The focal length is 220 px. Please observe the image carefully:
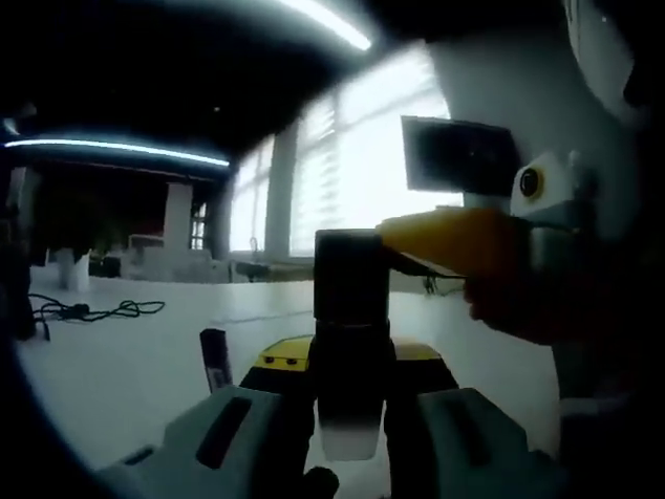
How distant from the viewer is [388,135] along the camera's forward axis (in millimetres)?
1528

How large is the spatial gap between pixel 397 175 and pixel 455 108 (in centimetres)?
66.0

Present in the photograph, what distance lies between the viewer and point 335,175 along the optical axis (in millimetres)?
1962

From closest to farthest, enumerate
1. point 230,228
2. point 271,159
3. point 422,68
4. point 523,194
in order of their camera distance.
point 523,194
point 422,68
point 271,159
point 230,228

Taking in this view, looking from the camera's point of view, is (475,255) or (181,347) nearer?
(475,255)

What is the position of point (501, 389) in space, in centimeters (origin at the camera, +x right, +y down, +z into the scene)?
(20.3, 17.4, 17.1)

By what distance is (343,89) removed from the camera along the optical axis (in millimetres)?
1916

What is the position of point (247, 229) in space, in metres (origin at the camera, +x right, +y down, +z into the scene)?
(-1.369, -0.320, 3.387)

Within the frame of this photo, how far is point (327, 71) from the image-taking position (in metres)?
2.13

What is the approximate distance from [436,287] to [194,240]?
518.2 centimetres

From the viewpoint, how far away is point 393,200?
1500 mm

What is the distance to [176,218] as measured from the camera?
3.94 m

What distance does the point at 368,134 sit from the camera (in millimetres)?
1673

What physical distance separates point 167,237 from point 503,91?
5.50m

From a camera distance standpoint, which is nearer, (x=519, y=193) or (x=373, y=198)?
(x=519, y=193)

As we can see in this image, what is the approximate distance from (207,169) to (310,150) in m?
2.73

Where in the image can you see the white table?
(124, 366)

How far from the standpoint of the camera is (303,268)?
221.6cm
